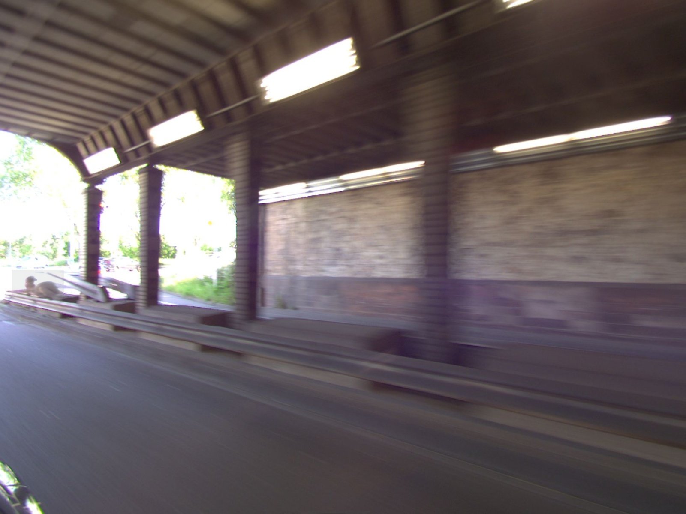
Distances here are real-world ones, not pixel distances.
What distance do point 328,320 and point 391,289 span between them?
2437 millimetres

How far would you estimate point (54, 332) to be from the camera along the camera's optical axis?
10.2m

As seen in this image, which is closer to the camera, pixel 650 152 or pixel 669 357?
pixel 669 357

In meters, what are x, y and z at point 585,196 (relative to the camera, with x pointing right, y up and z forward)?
(5.18, 1.25, 9.23)

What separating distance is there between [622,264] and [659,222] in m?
1.00

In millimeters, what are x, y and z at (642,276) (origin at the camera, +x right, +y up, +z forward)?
(5921, -382, 8553)

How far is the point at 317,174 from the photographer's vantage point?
13.1m

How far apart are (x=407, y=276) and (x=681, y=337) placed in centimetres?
609

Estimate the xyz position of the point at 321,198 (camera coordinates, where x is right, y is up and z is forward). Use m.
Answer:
(-0.71, 1.89, 14.14)

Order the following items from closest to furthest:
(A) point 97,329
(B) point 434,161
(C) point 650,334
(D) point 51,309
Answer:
(B) point 434,161, (C) point 650,334, (A) point 97,329, (D) point 51,309

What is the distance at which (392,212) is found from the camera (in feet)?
40.8

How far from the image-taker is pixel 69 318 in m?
10.6

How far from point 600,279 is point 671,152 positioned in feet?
8.78

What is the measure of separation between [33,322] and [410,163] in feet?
39.3

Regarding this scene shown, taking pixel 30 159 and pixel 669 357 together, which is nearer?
pixel 669 357

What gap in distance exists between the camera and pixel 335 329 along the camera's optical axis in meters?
12.2

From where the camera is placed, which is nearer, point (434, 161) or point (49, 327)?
point (434, 161)

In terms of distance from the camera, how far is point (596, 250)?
9.08 m

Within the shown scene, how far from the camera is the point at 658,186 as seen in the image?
27.6ft

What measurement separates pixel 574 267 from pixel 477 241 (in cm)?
226

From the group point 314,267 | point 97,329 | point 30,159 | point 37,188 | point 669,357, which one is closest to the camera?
point 669,357

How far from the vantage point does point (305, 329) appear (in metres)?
12.0

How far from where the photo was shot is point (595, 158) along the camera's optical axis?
911 cm
